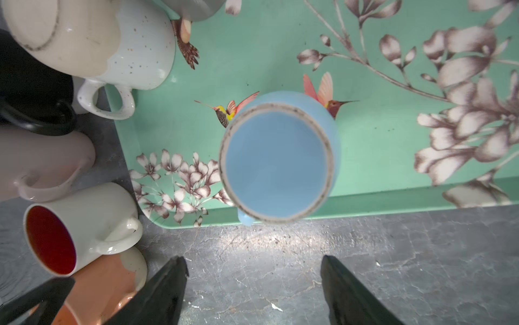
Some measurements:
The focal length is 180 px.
Which of the speckled cream mug located at (103, 41) or the blue mug located at (280, 148) could the wrist camera touch with a shorter straight move? -> the blue mug
If the image were mirrored left to right before planning, on which side, left or right, would the speckled cream mug located at (103, 41) appear? -> right
With scissors working down from the picture's top, which of the blue mug located at (280, 148) or the handle located at (90, 85) do they reach first? -> the handle
Which side of the gripper, from the camera's view, would an incorrect description put the handle located at (90, 85) on, right or left? -> right
After turning this image a quarter turn clockwise, is the speckled cream mug located at (103, 41) below or above the blue mug located at (280, 148)? -> above
